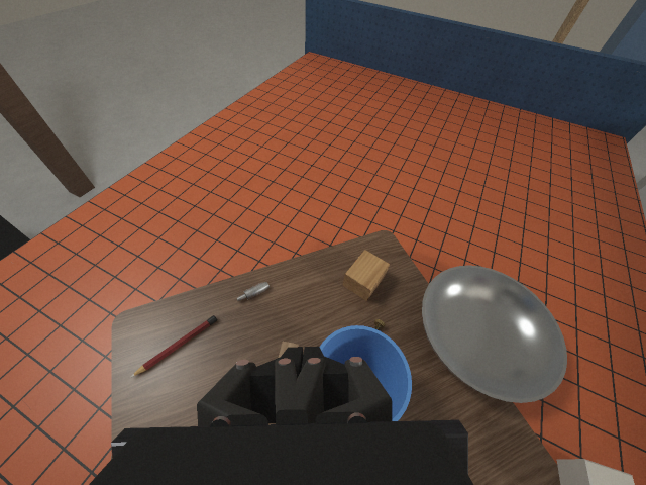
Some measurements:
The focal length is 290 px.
Input: How far laterally do the gripper fingers have to travel to be aligned with the bolt at pixel column 379, row 324?
a. right 71 millimetres
b. left 71 millimetres
Output: a. right 71 millimetres
Input: How much do the fingers need to go left or right to get in line with the bowl at pixel column 494, row 333?
a. left 203 millimetres
b. right 203 millimetres
Output: b. right 203 millimetres
Input: In this image, how far are the gripper's fingertips from the pencil at pixel column 176, row 346?
a. 234 millimetres
b. 471 millimetres
c. 949 millimetres
Output: a. 234 millimetres
Input: Which sits nearest the claw tips: the spot at pixel column 400, row 288 or the block at pixel column 365, row 275?
a. the spot at pixel column 400, row 288
b. the block at pixel column 365, row 275
Output: b. the block at pixel column 365, row 275
Input: Relative to where the hand is now, is the spot at pixel column 349, row 254 left or right?
a. left
b. right
Output: b. right
